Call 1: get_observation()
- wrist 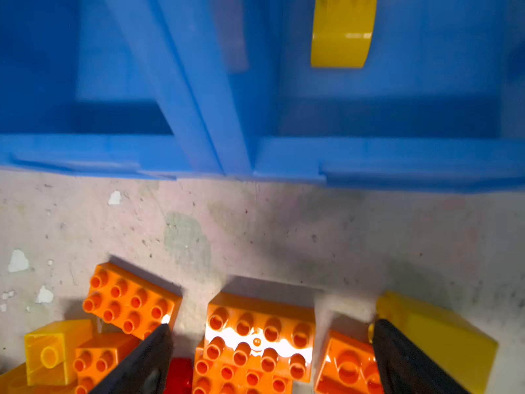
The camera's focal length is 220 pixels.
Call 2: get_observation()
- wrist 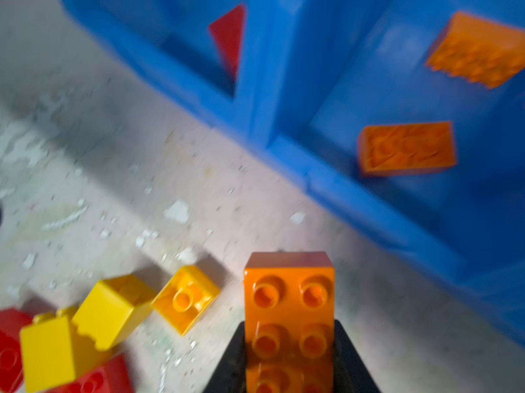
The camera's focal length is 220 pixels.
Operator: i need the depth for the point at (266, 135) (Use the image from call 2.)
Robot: 122 mm
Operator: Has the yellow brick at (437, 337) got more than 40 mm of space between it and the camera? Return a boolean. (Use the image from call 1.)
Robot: True
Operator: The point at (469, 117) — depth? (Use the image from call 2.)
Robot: 172 mm
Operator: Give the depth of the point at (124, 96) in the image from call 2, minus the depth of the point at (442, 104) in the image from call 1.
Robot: 91 mm
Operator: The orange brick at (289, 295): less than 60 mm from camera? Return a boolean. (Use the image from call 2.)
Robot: False
